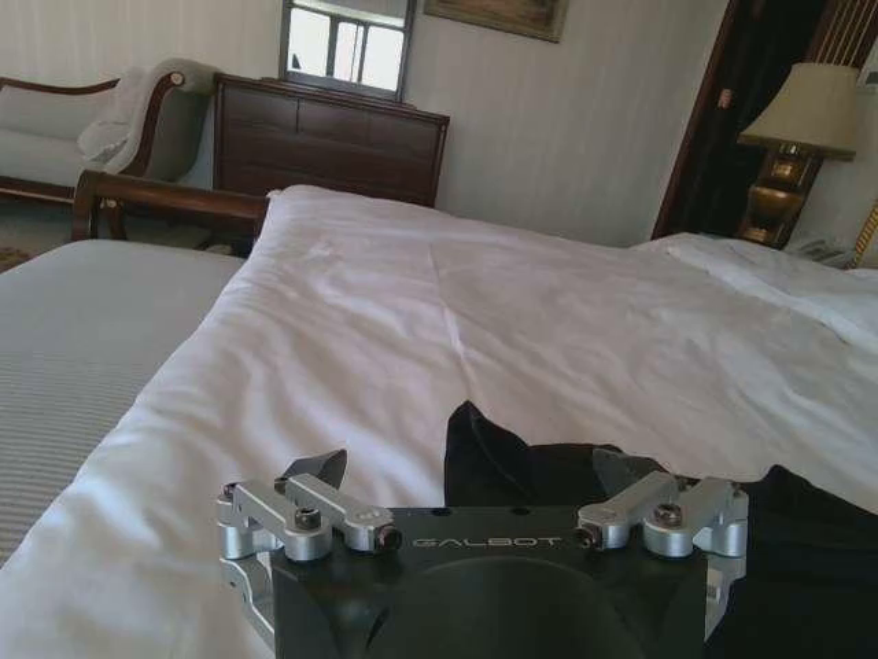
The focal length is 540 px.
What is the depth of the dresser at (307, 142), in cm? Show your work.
Physical span: about 112.6 cm
Edges: (216, 132), (441, 157)
Span in the image = sqrt((441 - 216)^2 + (157 - 132)^2) = 226 px
Depth = focal length * physical span / span in the image = 540 * 112.6 / 226 = 269.0 cm
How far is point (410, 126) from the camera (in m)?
2.766
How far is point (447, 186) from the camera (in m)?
3.378
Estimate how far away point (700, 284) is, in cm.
121.4
